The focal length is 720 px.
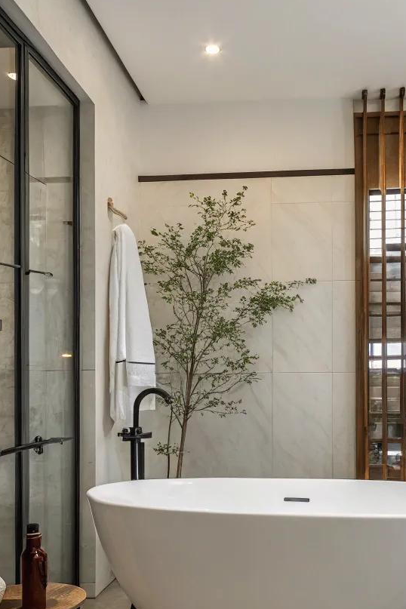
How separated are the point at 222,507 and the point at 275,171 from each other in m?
2.05

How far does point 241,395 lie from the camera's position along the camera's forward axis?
4.27m

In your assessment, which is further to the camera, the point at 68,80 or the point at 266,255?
the point at 266,255

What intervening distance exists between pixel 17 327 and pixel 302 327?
1.92 m

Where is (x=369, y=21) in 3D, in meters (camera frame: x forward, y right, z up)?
(3.50, 0.80, 1.33)

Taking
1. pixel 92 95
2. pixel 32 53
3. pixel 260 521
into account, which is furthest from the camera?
pixel 92 95

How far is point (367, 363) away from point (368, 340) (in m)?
0.13

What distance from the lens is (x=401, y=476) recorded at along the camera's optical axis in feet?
13.2

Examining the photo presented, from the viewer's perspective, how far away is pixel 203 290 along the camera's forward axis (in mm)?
4208

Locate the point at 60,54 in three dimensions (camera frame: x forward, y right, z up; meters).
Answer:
(3.21, -0.59, 1.03)

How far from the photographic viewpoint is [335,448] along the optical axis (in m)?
4.14

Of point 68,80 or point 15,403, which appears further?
point 68,80

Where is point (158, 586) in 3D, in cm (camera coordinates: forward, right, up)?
(265, -17, -107)

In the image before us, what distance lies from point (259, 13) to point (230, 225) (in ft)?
4.11

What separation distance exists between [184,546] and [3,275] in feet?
3.92

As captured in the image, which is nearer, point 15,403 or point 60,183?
point 15,403

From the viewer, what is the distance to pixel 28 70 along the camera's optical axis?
10.1ft

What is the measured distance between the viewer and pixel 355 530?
2.39m

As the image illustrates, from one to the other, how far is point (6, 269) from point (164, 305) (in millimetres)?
1723

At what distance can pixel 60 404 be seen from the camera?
332 cm

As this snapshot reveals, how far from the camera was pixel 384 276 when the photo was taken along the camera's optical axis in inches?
159

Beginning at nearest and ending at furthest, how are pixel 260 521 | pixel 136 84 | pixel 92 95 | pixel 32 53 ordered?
pixel 260 521
pixel 32 53
pixel 92 95
pixel 136 84

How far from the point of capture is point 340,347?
4192 millimetres
